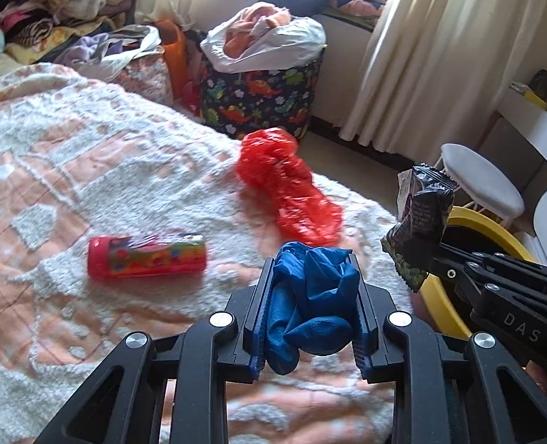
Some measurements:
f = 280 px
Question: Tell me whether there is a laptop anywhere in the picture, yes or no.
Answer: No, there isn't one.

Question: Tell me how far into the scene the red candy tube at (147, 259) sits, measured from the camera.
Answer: 19 cm

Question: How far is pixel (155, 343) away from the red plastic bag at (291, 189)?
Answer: 22 cm

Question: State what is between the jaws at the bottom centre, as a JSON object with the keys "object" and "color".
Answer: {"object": "crumpled, thin, plastic-like item", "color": "blue"}

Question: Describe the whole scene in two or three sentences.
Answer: A wide, soft surface like a bed is covered with a pale patterned fabric, and a few small items lie on it or are held above it. Black robotic parts reach in from the bottom and the right. Behind are bags, piles of fabric, a light curtain and a pale stool.

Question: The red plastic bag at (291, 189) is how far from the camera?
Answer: 27 cm

